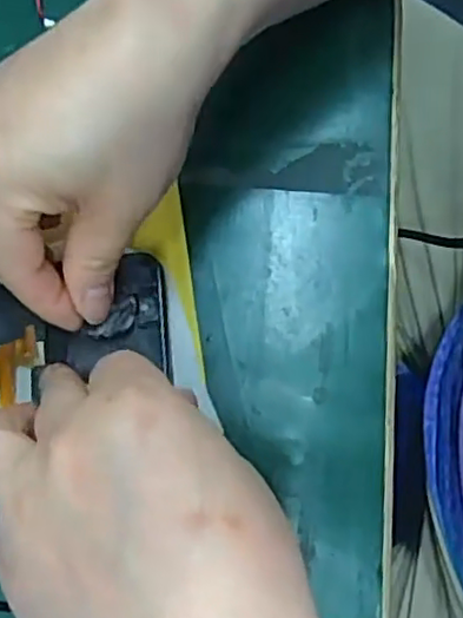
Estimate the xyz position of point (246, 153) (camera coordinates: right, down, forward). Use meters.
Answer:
(0.007, -0.069, 0.327)

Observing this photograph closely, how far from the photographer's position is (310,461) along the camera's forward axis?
0.946ft

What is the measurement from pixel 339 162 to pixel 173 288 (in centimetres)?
9.3

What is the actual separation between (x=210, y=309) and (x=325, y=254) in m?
0.055

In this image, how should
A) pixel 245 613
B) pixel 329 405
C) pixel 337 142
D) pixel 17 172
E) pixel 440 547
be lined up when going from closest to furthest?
pixel 245 613 < pixel 17 172 < pixel 329 405 < pixel 337 142 < pixel 440 547

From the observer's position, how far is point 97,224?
0.853 ft

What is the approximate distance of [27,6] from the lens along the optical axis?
0.343 metres

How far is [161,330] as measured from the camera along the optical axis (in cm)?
29.8

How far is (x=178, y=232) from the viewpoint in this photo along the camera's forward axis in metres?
0.316

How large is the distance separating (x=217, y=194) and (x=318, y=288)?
61mm

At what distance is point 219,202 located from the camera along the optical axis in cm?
32.1

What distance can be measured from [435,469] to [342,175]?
0.670 ft

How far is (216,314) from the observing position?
0.305 meters

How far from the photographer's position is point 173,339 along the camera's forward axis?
0.298 meters

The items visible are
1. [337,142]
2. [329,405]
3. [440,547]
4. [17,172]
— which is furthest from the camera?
[440,547]

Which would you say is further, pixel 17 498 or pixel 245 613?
pixel 17 498

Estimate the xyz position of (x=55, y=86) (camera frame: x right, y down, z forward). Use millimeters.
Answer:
(-55, -70, 230)

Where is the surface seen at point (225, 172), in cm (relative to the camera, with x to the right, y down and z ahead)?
(-0.3, -6.0, 32.5)

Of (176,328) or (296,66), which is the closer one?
(176,328)

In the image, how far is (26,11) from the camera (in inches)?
13.52

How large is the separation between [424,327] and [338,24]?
246 millimetres

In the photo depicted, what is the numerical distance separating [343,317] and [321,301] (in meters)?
0.011

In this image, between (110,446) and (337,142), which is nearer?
(110,446)
